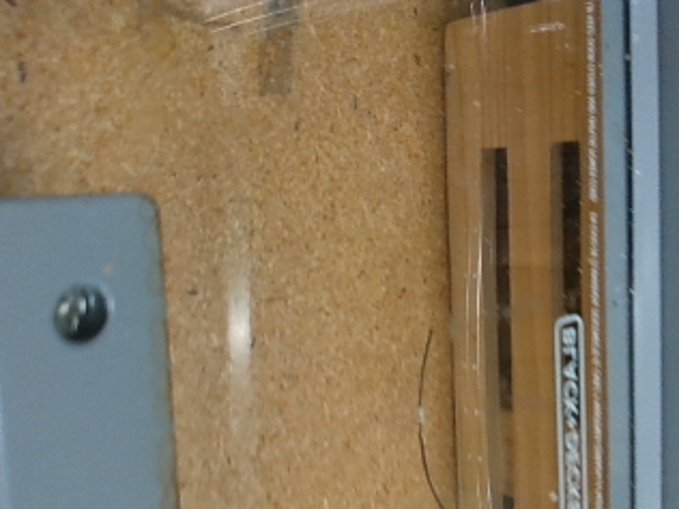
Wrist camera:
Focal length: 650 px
[request] Which sits closer to the camera, the spot at (402, 263) or the spot at (194, 351), in this frame?
[reply] The spot at (194, 351).
[request] Which is the far one, the spot at (132, 387) or the spot at (602, 93)?
[reply] The spot at (602, 93).
[request] Tell me the distance between the camera and the spot at (246, 411). Roughly is fine. Write numbers in words.
[reply] Eighteen centimetres.
[request] Who's closer to the camera, the spot at (226, 194) or the spot at (428, 99)?
[reply] The spot at (226, 194).
[request] What is the direct line distance between the spot at (402, 263) and the spot at (428, 99)? Roughly is fine. Write numbers in words.
[reply] Six centimetres.
